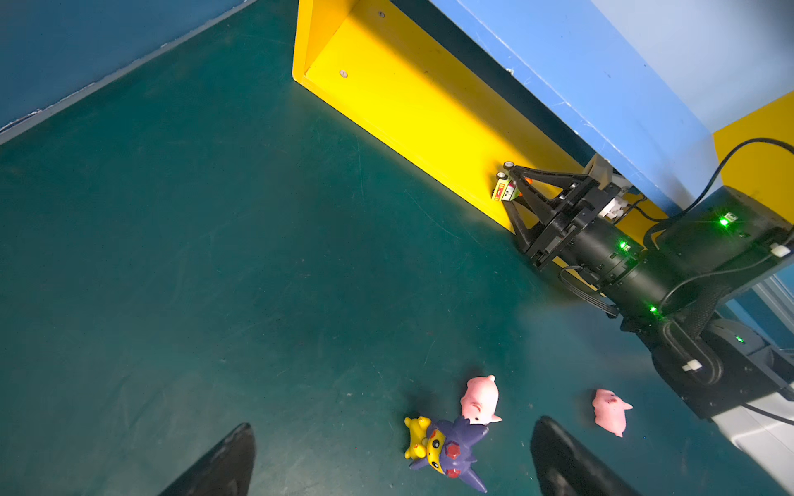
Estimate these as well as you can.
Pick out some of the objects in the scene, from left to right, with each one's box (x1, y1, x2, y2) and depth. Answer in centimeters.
1. yellow and blue shelf: [292, 0, 717, 229]; 31.9 cm
2. purple and yellow figurine: [410, 416, 488, 493]; 20.7 cm
3. pink pig toy: [461, 375, 502, 425]; 25.9 cm
4. pink pig toy: [592, 389, 633, 437]; 32.9 cm

